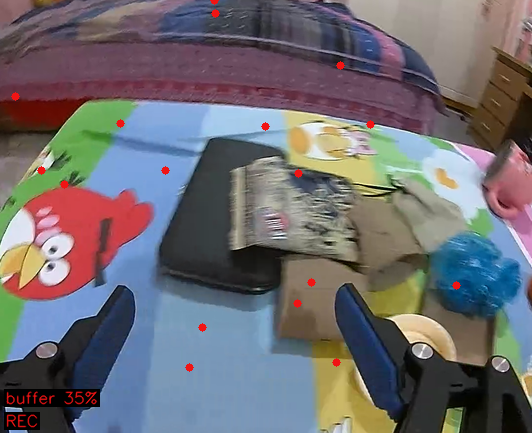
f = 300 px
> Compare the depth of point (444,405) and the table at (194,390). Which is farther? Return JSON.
{"estimate": "table at (194,390)"}
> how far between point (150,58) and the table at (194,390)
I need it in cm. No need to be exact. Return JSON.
{"estimate_cm": 101}
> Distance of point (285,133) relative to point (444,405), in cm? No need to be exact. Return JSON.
{"estimate_cm": 31}
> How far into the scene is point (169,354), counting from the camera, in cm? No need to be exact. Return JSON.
{"estimate_cm": 16}
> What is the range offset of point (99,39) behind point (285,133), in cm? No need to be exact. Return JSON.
{"estimate_cm": 47}
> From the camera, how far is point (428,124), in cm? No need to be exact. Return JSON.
{"estimate_cm": 97}
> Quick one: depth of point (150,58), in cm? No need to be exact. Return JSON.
{"estimate_cm": 86}
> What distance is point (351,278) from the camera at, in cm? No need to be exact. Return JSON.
{"estimate_cm": 18}
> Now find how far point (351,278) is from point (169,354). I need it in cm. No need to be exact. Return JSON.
{"estimate_cm": 12}
